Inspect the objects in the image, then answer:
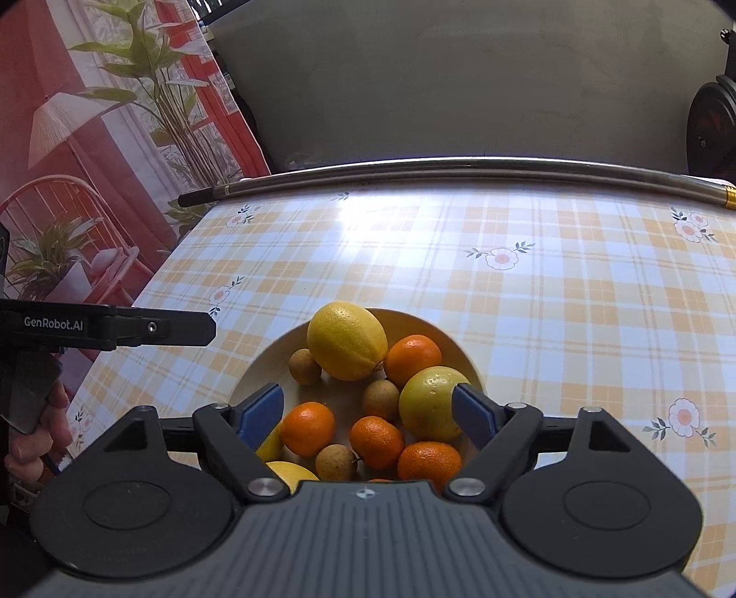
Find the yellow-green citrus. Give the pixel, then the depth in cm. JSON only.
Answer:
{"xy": [430, 405], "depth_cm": 18.8}

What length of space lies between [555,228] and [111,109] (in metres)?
0.95

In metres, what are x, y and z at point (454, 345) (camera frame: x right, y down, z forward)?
(0.061, 0.029, 0.231)

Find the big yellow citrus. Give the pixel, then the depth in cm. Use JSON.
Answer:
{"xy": [346, 340], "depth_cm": 22.9}

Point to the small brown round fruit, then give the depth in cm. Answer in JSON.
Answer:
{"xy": [305, 365], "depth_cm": 26.3}

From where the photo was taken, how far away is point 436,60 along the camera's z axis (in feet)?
3.50

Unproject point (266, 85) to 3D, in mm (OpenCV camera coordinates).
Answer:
(-478, -1052, 1367)

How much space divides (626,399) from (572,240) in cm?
17.1

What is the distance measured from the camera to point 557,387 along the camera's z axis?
8.37 inches

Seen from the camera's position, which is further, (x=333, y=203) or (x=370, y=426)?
(x=333, y=203)

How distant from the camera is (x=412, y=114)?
4.264 feet

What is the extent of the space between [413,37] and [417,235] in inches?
45.74

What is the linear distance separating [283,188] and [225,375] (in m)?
0.34

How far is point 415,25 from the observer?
976 millimetres

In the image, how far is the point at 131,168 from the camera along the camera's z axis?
2.225ft

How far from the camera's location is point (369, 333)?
232mm

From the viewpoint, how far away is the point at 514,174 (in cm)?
37.5

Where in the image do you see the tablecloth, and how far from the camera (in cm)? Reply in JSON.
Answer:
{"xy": [552, 299], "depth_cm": 26.0}

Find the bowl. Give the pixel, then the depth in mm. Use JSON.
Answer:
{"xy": [258, 368], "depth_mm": 273}

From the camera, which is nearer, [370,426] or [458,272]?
[370,426]

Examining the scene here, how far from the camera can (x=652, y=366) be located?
190mm

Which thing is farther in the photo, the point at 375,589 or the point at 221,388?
the point at 221,388
